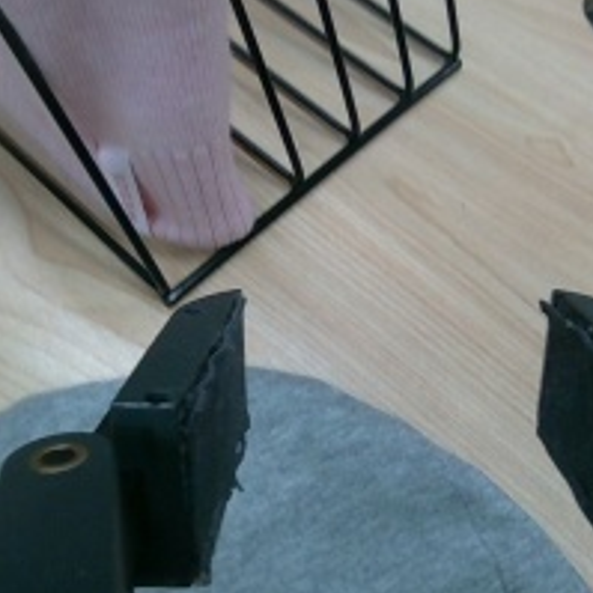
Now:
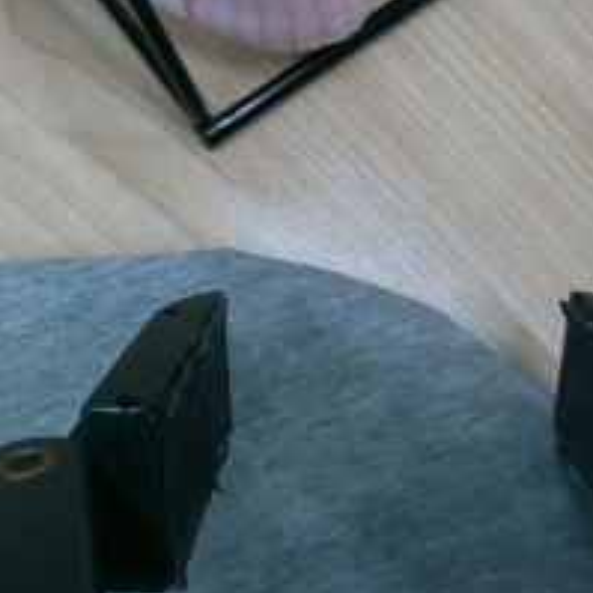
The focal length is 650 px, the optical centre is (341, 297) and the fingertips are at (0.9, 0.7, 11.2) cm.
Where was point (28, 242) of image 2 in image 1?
[65, 380]
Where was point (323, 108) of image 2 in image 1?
[235, 276]
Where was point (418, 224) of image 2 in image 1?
[302, 336]
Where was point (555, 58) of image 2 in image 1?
[365, 230]
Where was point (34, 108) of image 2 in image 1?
[55, 298]
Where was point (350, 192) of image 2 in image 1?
[259, 322]
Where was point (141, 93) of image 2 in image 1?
[122, 280]
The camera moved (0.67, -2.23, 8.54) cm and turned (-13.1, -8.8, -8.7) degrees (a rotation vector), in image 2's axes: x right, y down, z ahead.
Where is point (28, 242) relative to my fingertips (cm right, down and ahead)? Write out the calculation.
Match in image 1: (65, 380)
Lens distortion: small
With the camera's turn undone = (65, 380) rotated by (13.1, 8.8, 8.7) degrees = (178, 197)
Parallax in x = 178 - 28 = 150 px
Pixels from centre = 178 - 341 = -163 px
Depth = (focal length * move right - pixels from centre * move ahead) / parallax = (650 * 0.67 - (-163) * 8.54) / 150 = (435.5 - (-1392.02)) / 150 = 1827.52 / 150 = 12.2 cm
Right of the camera = (x - centre x) * depth / focal length = (28 - 341) * 12.2 / 650 = -5.9 cm
Down from the camera = (y - centre y) * depth / focal length = (242 - 297) * 12.2 / 650 = -1.0 cm
From the fingertips = (right, down, depth) - fingertips = (-5.9, -1.0, 12.2) - (0.9, 0.7, 11.2) = (-6.8, -1.7, 1.0) cm
Between the fingers? no
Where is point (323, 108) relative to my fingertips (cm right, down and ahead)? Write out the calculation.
Match in image 1: (235, 276)
Lens distortion: small
With the camera's turn undone = (235, 276) rotated by (13.1, 8.8, 8.7) degrees = (350, 116)
Parallax in x = 350 - 323 = 27 px
Pixels from centre = 350 - 341 = 9 px
Depth = (focal length * move right - pixels from centre * move ahead) / parallax = (650 * 0.67 - 9 * 8.54) / 27 = (435.5 - 76.86) / 27 = 358.64 / 27 = 13.3 cm
Right of the camera = (x - centre x) * depth / focal length = (323 - 341) * 13.3 / 650 = -0.4 cm
Down from the camera = (y - centre y) * depth / focal length = (108 - 297) * 13.3 / 650 = -3.9 cm
From the fingertips = (right, down, depth) - fingertips = (-0.4, -3.9, 13.3) - (0.9, 0.7, 11.2) = (-1.3, -4.6, 2.1) cm
Between the fingers? no
